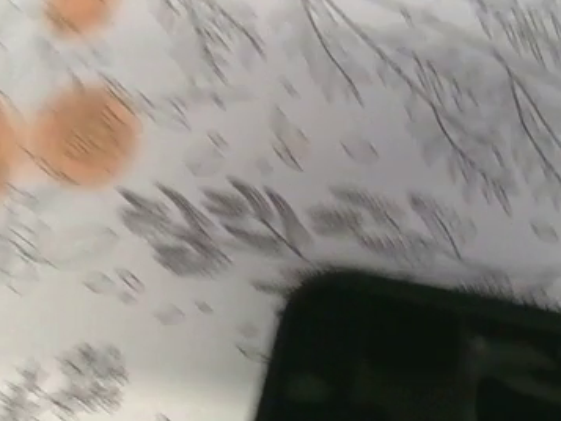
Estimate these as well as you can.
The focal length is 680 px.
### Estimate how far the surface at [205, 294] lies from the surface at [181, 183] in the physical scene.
Close to 3.0 cm.

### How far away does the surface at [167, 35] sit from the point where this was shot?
Close to 18.3 cm.

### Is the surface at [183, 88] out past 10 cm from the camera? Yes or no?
yes

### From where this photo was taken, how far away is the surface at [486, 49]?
I'd say 17.1 cm.

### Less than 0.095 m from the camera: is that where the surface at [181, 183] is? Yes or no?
no

